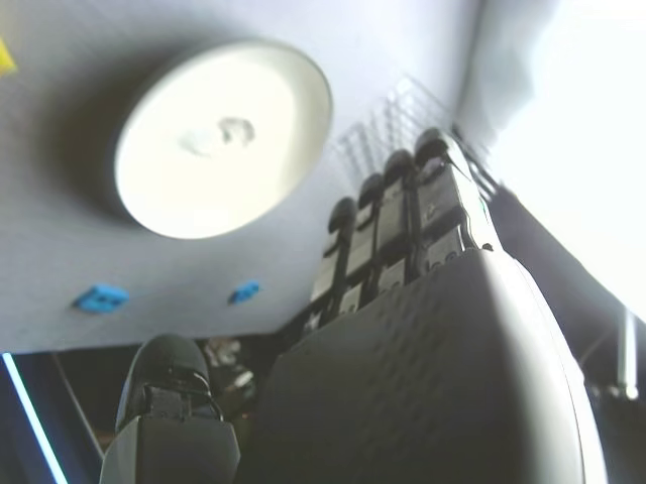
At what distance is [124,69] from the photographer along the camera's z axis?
0.613 feet

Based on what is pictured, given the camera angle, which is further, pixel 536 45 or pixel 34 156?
pixel 536 45

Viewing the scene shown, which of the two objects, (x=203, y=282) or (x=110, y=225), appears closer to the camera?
(x=110, y=225)

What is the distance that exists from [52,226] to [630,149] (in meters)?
0.593

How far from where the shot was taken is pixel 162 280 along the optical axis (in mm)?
373

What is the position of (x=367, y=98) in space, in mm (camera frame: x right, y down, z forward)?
(25, -178, 371)

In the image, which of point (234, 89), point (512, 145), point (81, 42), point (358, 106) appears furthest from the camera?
point (512, 145)

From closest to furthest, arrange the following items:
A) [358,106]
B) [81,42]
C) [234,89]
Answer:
[81,42], [234,89], [358,106]

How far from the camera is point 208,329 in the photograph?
0.572m

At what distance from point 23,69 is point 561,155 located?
1.895 feet

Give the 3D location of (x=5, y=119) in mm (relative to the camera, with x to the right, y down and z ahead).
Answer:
(-174, -71, 164)

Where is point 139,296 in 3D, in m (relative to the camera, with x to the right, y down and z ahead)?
(-0.228, 0.044, 0.367)

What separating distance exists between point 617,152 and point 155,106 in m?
0.512

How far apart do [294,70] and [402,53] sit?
0.477ft

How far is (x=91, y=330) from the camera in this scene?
1.144ft

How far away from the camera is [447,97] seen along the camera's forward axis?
0.514 metres

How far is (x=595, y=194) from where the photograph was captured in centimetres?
49.4

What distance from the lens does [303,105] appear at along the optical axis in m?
0.307

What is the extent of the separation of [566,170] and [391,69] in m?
0.326

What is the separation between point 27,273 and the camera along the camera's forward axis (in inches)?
9.57

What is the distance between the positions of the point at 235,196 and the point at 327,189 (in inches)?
6.51

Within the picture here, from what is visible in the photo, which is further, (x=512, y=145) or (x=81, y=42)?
(x=512, y=145)

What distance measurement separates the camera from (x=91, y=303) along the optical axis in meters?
0.308
